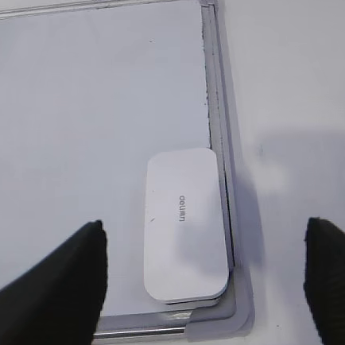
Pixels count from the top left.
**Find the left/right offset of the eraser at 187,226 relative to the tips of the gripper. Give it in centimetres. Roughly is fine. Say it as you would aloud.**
one centimetre left

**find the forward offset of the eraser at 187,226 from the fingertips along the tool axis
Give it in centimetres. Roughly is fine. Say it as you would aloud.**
fifteen centimetres

